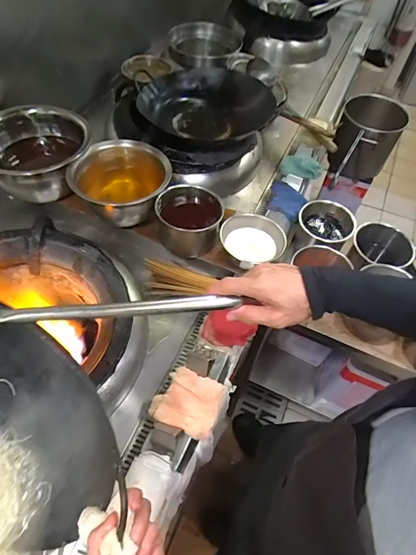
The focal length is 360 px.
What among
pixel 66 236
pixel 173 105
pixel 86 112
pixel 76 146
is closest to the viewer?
pixel 66 236

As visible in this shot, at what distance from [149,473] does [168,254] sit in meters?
0.550

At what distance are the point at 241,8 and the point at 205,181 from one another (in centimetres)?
130.0

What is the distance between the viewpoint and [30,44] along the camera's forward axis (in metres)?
1.182

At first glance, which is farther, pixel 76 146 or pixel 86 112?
pixel 86 112

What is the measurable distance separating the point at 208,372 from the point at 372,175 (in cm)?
142.9

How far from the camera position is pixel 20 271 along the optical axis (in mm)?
881

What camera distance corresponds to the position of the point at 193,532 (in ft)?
4.053

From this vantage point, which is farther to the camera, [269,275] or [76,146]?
[76,146]

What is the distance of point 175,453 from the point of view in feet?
2.189

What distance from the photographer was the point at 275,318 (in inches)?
17.57

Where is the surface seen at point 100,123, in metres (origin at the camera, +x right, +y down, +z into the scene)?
(-0.454, -0.649, 1.499)

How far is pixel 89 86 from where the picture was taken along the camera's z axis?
1401 millimetres

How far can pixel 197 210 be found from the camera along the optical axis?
3.206 ft

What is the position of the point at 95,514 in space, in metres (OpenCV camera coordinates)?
(-0.148, 0.312, 0.469)

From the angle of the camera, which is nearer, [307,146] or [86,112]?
[307,146]

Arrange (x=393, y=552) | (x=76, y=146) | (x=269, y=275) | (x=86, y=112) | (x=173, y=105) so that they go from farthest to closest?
(x=86, y=112) > (x=173, y=105) > (x=76, y=146) > (x=269, y=275) > (x=393, y=552)

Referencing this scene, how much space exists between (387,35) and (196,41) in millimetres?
1175

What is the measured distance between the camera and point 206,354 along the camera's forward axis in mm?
773

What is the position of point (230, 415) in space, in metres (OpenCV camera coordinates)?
(0.089, 0.558, 1.441)

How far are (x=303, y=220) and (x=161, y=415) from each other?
635mm

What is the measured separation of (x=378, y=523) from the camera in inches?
10.54

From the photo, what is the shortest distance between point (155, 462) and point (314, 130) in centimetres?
105.6
